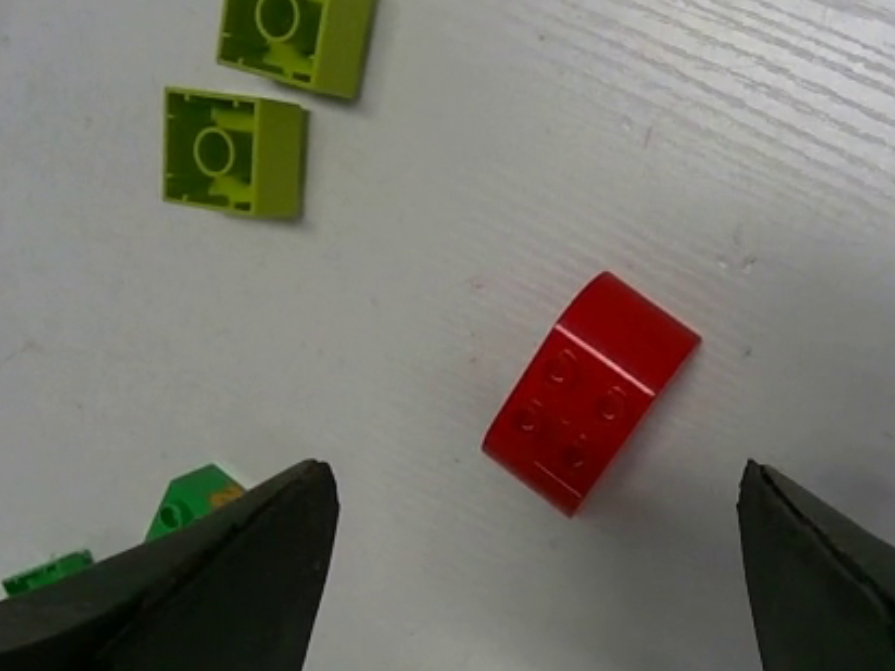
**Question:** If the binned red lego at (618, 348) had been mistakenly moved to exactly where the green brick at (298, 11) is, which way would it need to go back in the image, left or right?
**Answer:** right

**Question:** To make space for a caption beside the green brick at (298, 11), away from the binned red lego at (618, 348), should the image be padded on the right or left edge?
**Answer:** left

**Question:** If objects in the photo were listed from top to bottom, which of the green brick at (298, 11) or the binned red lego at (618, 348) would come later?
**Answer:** the binned red lego

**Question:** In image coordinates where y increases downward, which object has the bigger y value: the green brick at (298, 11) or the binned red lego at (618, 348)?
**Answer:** the binned red lego

